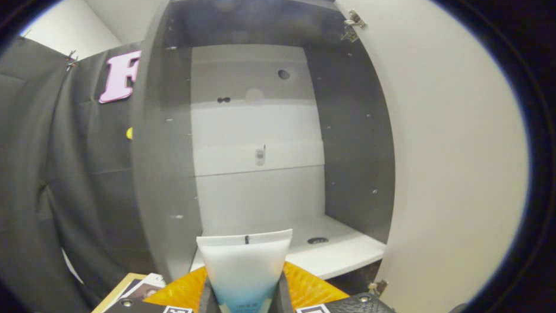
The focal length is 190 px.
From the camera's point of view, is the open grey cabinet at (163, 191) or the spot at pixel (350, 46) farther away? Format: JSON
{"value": "spot at pixel (350, 46)"}
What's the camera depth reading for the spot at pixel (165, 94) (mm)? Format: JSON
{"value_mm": 225}
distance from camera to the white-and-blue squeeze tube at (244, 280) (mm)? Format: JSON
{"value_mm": 81}
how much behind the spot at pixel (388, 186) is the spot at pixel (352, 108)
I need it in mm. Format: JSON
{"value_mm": 85}
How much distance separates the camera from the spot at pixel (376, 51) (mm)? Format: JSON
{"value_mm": 242}
